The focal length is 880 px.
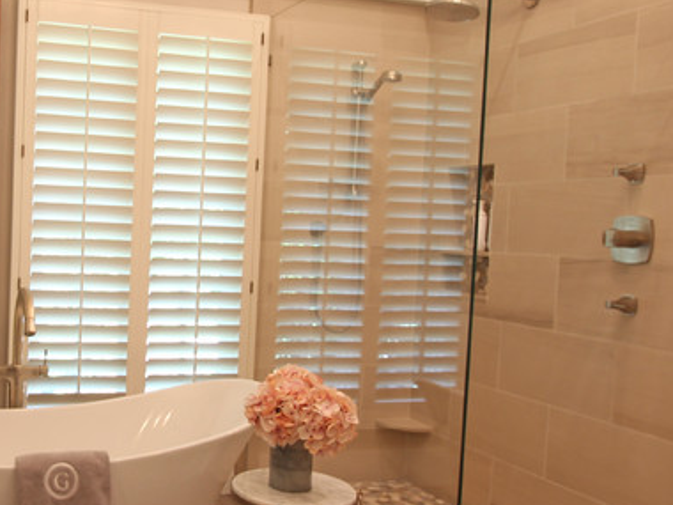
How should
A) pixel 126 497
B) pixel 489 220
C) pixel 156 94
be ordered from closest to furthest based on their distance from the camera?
1. pixel 126 497
2. pixel 489 220
3. pixel 156 94

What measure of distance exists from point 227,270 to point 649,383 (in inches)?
64.2

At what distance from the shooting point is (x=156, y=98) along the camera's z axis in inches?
143

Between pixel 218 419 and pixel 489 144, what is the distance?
135 centimetres

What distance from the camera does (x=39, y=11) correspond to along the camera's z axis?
3.40m

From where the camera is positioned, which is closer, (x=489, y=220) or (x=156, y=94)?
(x=489, y=220)

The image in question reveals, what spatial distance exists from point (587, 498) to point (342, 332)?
1026 mm

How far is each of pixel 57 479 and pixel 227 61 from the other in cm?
204

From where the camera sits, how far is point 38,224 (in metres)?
3.44

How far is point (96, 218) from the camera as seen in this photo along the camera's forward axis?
3.54m

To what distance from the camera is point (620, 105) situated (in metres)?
3.29

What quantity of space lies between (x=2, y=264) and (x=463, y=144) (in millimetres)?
1843

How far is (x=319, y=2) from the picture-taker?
3725 millimetres

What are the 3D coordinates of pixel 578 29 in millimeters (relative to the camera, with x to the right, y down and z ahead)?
(764, -740, 3242)

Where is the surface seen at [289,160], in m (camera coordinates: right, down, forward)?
(-0.21, -0.39, 3.77)

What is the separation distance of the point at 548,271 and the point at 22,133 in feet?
6.72

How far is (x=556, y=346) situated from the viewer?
346 cm

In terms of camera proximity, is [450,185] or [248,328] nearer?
[450,185]

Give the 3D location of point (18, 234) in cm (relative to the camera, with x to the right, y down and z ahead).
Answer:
(-128, -8, 340)

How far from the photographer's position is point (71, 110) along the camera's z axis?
3479 millimetres

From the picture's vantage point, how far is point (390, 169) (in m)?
3.22

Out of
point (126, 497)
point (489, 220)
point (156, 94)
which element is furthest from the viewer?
point (156, 94)
